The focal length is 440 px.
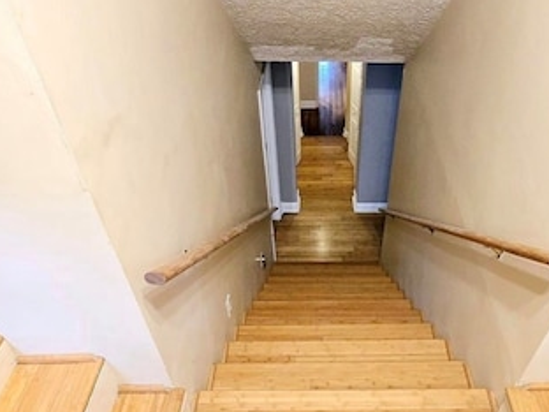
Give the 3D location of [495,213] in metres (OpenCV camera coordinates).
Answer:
(0.91, 0.04, 1.73)

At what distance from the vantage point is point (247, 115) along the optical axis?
3466mm

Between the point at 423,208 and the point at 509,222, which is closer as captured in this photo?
the point at 509,222

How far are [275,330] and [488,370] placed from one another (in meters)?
1.30

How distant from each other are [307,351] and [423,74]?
6.86 ft

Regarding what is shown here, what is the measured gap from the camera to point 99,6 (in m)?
1.12

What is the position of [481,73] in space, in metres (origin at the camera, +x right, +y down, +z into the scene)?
(0.92, -0.57, 1.94)

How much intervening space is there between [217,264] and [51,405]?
3.61 ft

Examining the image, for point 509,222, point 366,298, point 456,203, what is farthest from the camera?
point 366,298

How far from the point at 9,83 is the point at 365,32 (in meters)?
2.42

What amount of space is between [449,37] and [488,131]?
2.76 feet

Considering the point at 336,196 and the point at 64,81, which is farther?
the point at 336,196

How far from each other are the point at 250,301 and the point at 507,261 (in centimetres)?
220

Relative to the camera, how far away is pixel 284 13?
8.62ft

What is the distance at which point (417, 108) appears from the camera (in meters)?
3.38

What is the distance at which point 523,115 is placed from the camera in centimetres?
151

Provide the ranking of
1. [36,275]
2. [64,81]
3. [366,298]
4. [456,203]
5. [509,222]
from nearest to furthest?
[64,81], [36,275], [509,222], [456,203], [366,298]

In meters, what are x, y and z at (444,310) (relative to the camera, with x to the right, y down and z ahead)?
(1.04, 0.64, 2.49)

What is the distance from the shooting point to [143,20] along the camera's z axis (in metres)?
1.39

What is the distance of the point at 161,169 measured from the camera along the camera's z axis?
4.85ft

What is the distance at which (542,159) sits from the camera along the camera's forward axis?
4.43 feet

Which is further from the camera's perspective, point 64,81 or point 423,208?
point 423,208

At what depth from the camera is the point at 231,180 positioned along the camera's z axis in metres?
2.79
